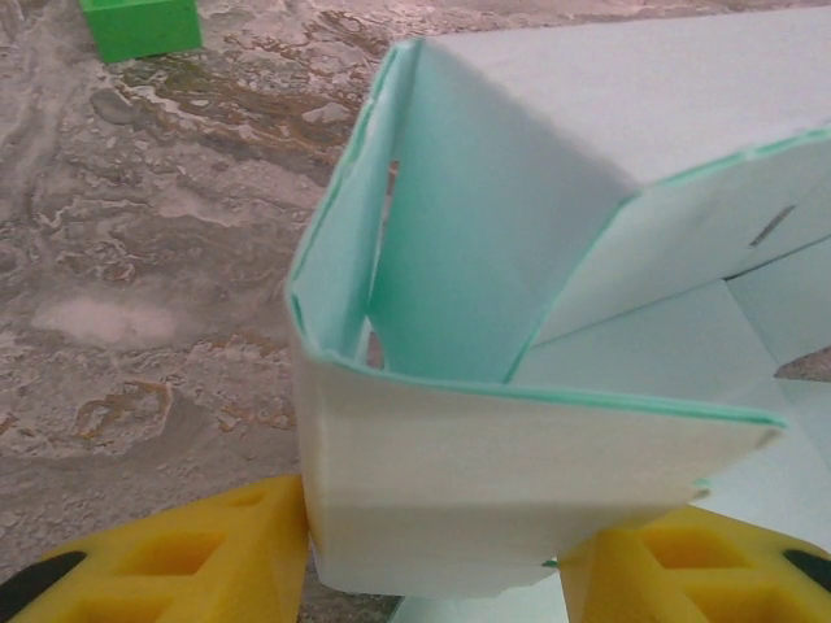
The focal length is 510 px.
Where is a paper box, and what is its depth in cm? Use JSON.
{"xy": [520, 480], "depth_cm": 6.1}
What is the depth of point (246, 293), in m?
0.15
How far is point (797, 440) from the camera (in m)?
0.17
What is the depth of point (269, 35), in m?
0.18
